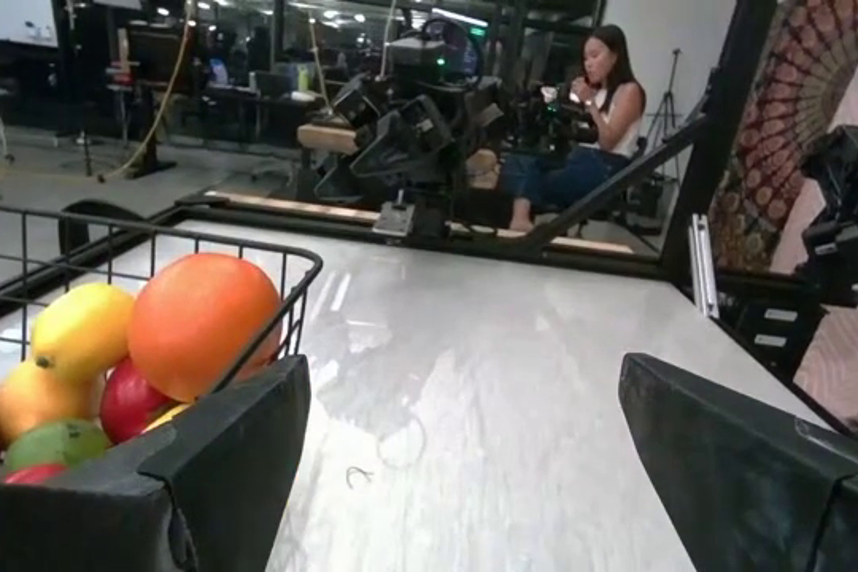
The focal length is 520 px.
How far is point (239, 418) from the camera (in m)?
0.075
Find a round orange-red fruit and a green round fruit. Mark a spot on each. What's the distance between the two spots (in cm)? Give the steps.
Round orange-red fruit: at (207, 304), depth ~ 23.7 cm
Green round fruit: at (69, 442), depth ~ 22.7 cm
Offset in the image plane ~ 8.5 cm
Depth offset = 23.7 - 22.7 = 1.0 cm
Total distance = sqrt(offset in the image plane**2 + depth offset**2) = sqrt(8.5**2 + 1.0**2) = 8.6 cm
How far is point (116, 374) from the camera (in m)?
0.278
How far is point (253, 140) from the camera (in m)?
4.424
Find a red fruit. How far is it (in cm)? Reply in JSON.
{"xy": [135, 404], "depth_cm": 26.3}
